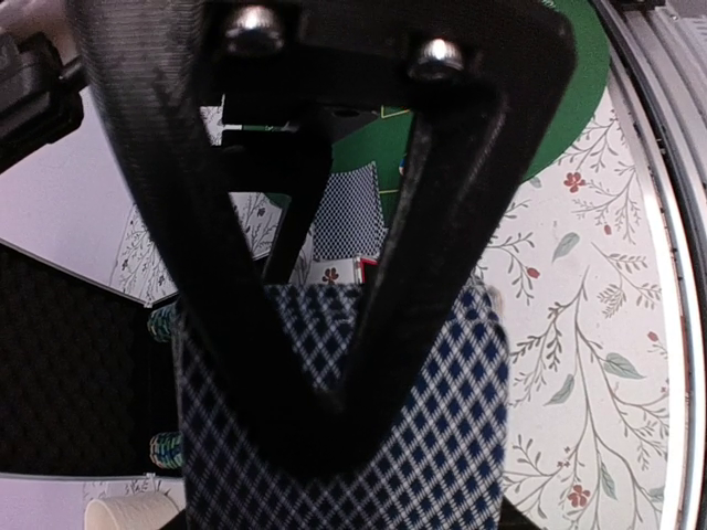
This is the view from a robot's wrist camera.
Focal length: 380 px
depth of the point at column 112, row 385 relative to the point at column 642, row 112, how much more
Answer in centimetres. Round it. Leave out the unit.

7

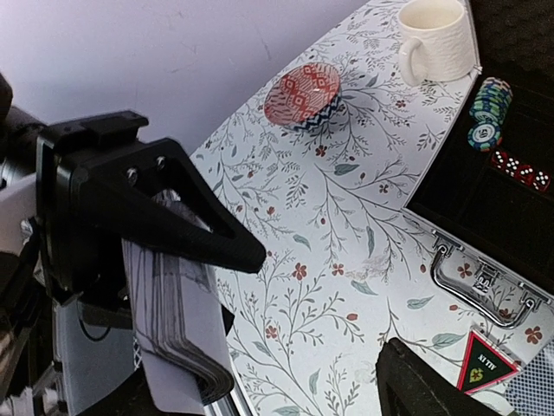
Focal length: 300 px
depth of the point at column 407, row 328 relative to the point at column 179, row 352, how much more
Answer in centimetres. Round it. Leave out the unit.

17

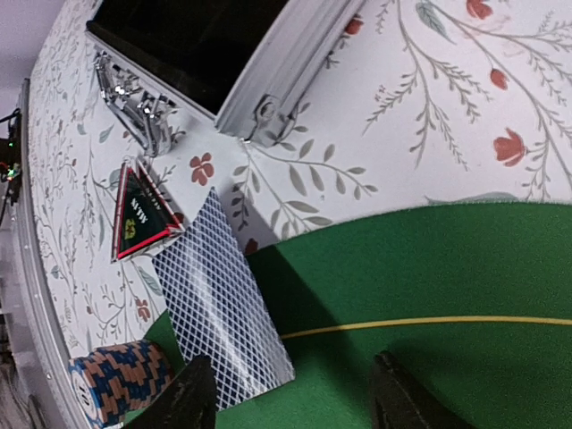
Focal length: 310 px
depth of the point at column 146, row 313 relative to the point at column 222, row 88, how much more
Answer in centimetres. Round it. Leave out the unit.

7

